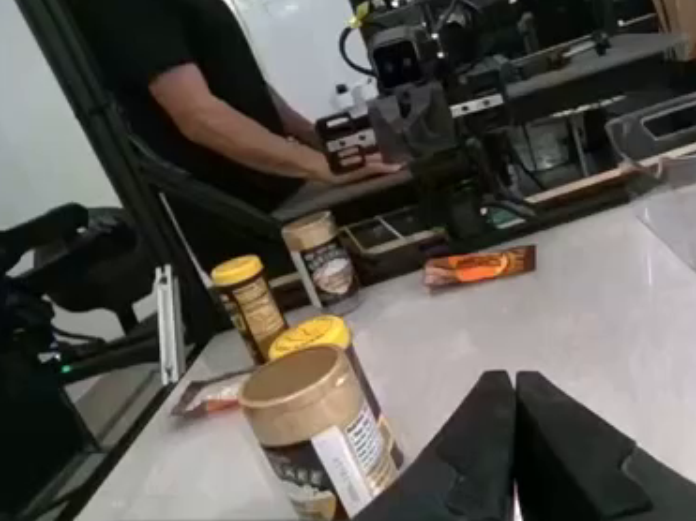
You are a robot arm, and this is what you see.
Measured from the camera, pixel <383, 388> is 509 mm away.
Measured from the camera, pixel <40, 107> is 2772 mm away.
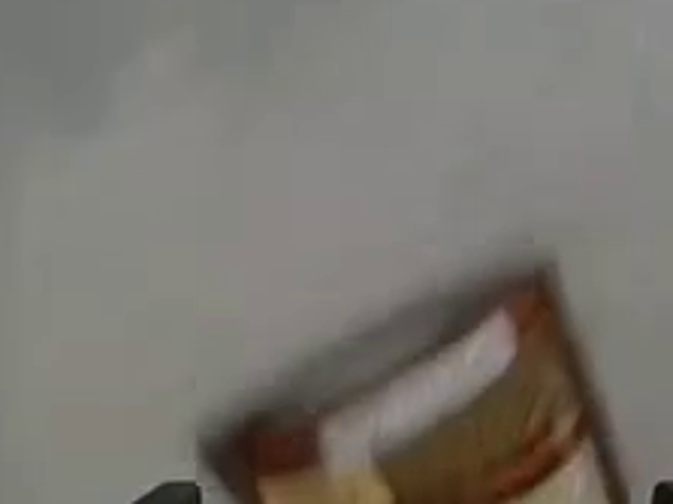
Measured from the camera, pixel <411, 245> is 193 mm away.
Measured from the camera, pixel <52, 336> is 178 mm away.
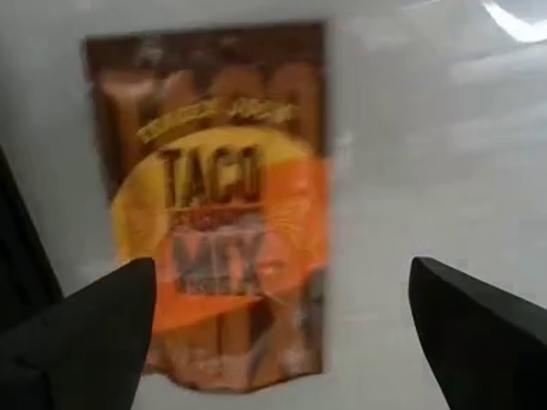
Measured from the camera, pixel <440, 307> is 93 mm away.
Measured from the camera, pixel <86, 244> is 171 mm away.
